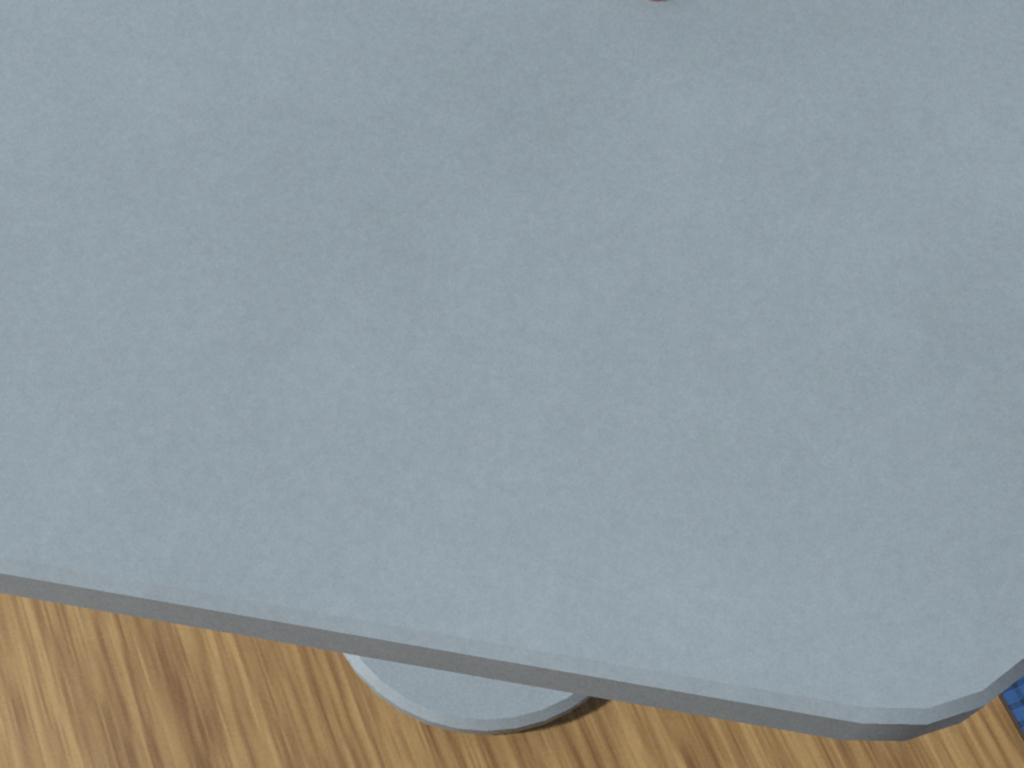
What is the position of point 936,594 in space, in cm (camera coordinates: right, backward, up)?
(3.4, -11.4, -1.7)

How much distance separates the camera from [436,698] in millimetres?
313

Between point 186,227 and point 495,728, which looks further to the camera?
point 495,728

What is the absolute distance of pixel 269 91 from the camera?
0.132 m

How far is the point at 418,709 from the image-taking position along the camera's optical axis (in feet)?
1.024

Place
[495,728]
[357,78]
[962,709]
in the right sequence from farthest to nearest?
[495,728], [357,78], [962,709]

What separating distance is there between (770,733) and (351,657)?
9.5cm

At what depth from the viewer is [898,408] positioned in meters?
0.121

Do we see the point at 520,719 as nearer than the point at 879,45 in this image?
No

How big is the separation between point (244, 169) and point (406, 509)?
3.6cm

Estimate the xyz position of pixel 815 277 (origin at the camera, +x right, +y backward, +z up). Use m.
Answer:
(0.027, -0.126, 0.009)

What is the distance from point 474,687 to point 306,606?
209mm

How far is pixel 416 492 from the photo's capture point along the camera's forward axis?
0.379 feet

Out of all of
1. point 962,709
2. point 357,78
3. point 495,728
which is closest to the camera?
point 962,709

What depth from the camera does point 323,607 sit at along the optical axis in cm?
11.1

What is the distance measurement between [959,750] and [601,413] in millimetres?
235

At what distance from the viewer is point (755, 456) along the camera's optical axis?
0.388 feet

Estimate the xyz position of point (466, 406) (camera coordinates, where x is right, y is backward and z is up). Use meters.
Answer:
(-0.004, -0.119, -0.002)

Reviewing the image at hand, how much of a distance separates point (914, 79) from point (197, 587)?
0.081 m

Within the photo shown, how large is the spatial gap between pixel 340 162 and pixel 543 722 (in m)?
0.210

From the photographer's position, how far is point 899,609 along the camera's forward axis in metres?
0.113

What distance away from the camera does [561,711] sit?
1.031ft
